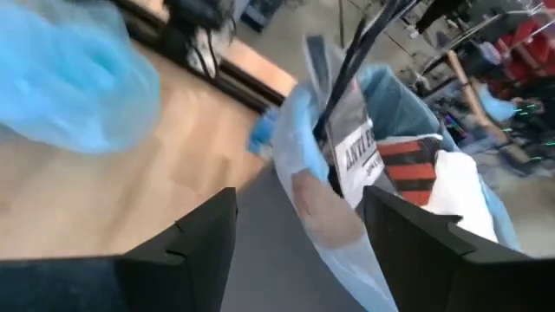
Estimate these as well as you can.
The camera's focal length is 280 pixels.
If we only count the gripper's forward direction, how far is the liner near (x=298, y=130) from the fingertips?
2.1 in
